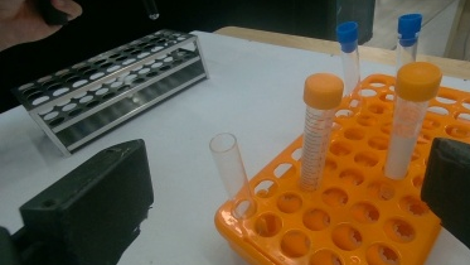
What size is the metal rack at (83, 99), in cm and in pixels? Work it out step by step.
Real size: about 24.1 cm
Edges: (37, 123), (200, 53)
Apparent size = sqrt((200 - 37)^2 + (123 - 53)^2) = 177 px
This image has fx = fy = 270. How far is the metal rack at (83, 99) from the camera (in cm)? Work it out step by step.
Depth = focal length * real size / apparent size = 270 * 24.1 / 177 = 36.8 cm
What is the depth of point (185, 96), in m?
0.434
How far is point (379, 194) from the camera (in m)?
0.191
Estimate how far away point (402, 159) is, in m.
0.180
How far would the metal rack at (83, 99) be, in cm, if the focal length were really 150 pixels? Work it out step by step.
Depth = focal length * real size / apparent size = 150 * 24.1 / 177 = 20.4 cm
